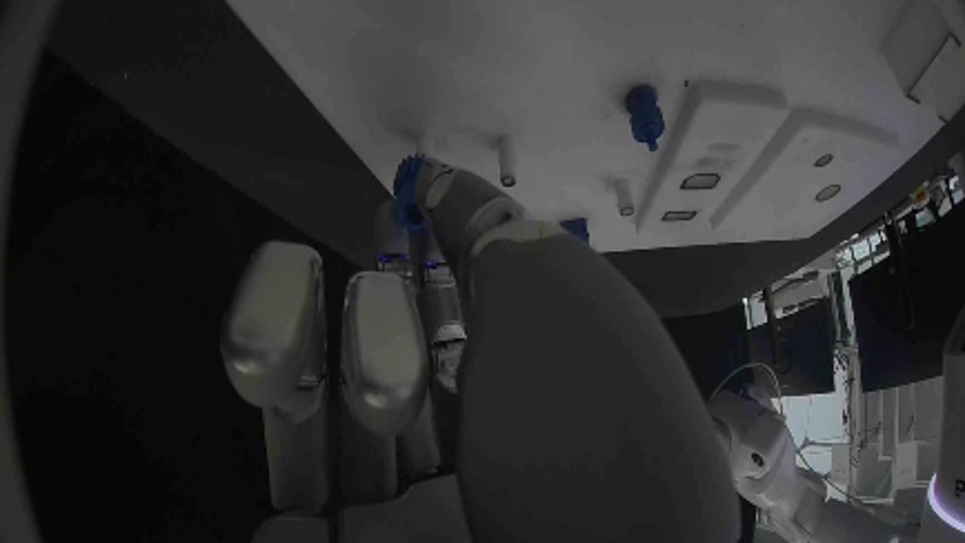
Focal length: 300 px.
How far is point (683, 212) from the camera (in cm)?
17.8
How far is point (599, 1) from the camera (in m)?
0.075
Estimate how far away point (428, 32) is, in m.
0.086
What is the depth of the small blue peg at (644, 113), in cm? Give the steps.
Real size ≈ 2.4 cm
Edge pixels: (637, 84), (653, 149)
Size in pixels = √((653 - 637)² + (149 - 84)²) = 67 px
Depth = focal length · real size / size in pixels = 300 · 2.4 / 67 = 10.7 cm
